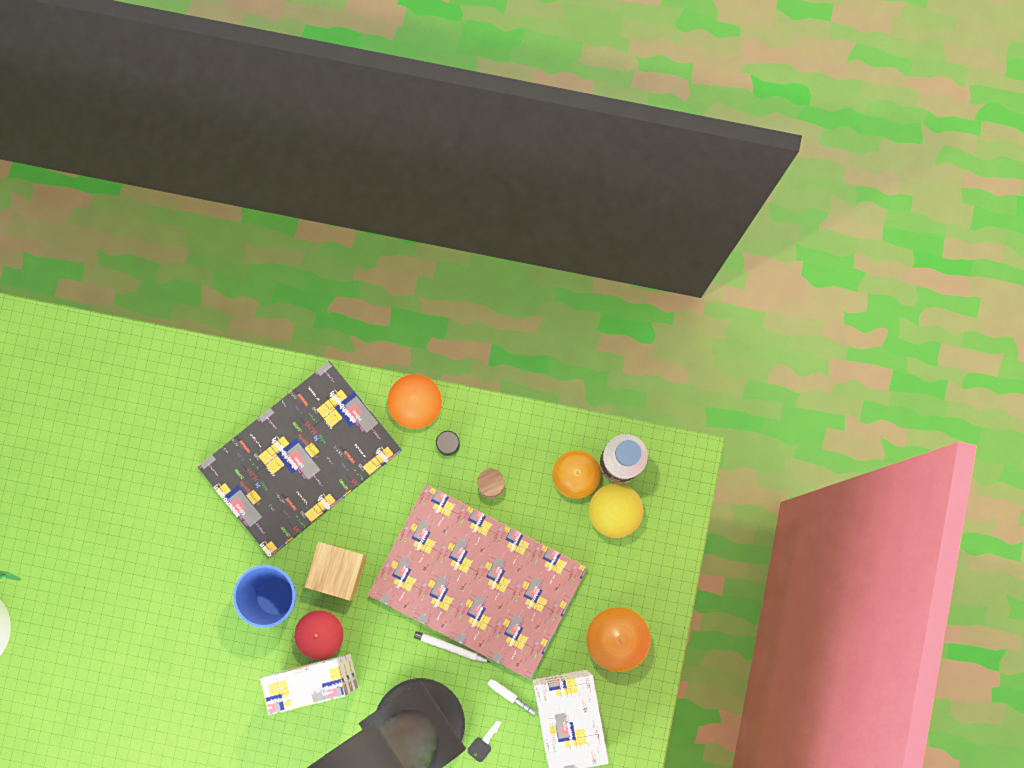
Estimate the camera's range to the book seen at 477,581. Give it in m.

2.19 metres

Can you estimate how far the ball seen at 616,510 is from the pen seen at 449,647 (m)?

0.27 metres

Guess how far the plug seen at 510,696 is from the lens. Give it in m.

2.18 metres

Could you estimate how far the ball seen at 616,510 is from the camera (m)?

2.15 metres

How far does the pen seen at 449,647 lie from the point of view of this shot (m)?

2.19 metres

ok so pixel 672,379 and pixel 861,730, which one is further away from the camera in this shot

Pixel 672,379

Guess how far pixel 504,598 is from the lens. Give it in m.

2.19 metres

